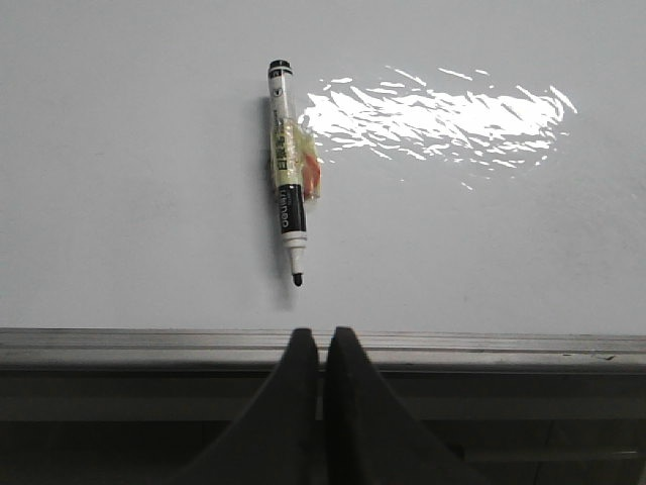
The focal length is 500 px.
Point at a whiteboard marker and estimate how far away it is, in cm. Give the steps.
Location: (288, 176)
Edge pixels: (276, 61), (298, 285)
Apparent span = √((298 − 276)² + (285 − 61)²) = 225 px
True span ≈ 13.4 cm
Distance = focal length × true span / apparent span = 500 × 13.4 / 225 = 29.8 cm
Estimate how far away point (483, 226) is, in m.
0.32
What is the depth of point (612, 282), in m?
0.32
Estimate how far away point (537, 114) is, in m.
0.34
